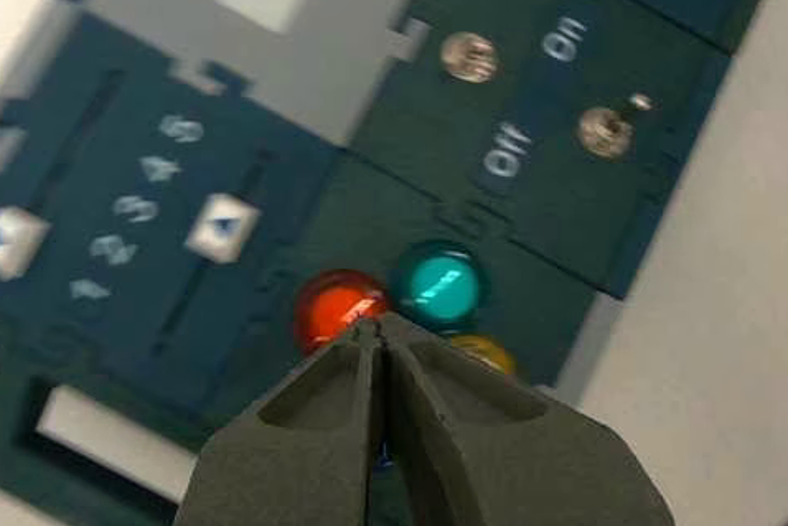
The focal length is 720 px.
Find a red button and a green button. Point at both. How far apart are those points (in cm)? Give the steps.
Red button: pixel (340, 297), depth: about 22.7 cm
Green button: pixel (442, 289), depth: about 23.0 cm
Gap in the image plane: about 3.3 cm
Depth gap = 23.0 - 22.7 = 0.3 cm
Total distance = sqrt(gap in the image plane^2 + depth gap^2) = sqrt(3.3^2 + 0.3^2) = 3.3 cm
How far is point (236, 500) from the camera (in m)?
0.074
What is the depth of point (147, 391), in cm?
22.6
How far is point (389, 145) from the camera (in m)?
0.242
